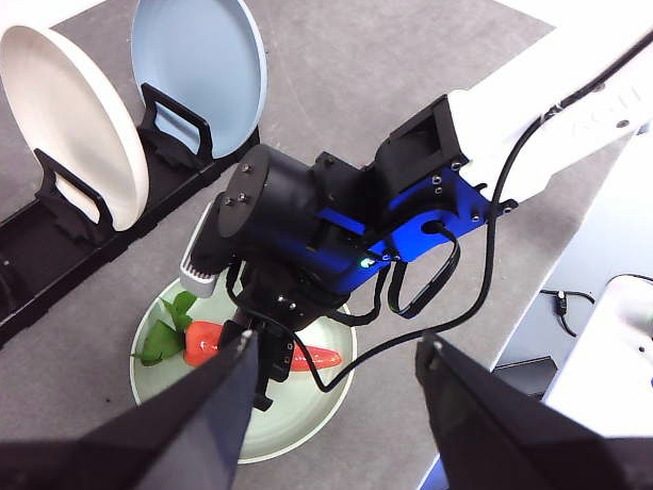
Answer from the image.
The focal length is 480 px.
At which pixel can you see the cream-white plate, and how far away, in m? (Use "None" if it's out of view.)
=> (65, 120), 0.498 m
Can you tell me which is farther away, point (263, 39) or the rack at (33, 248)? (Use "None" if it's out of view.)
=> point (263, 39)
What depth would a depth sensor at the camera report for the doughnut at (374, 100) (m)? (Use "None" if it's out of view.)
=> None
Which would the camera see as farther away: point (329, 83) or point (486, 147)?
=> point (329, 83)
